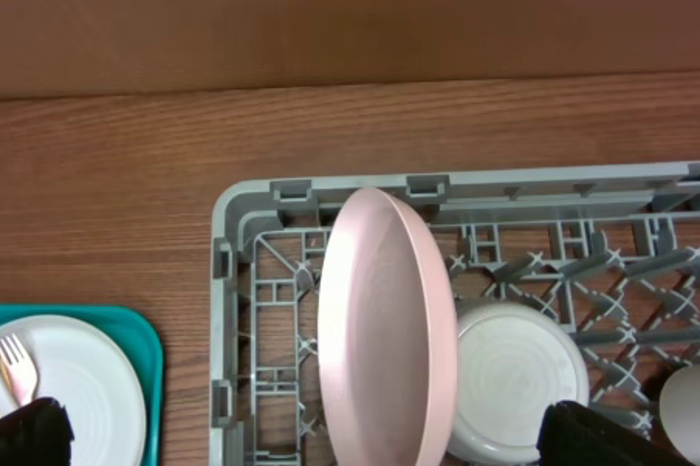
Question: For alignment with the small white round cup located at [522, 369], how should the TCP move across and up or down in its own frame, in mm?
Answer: right by 135, down by 129

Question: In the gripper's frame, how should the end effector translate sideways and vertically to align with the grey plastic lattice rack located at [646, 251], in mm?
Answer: right by 280, down by 106

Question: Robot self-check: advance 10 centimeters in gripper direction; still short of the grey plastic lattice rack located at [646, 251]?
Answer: Yes

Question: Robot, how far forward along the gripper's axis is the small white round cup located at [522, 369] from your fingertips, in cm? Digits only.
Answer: 18.0

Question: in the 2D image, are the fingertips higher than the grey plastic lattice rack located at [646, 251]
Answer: No

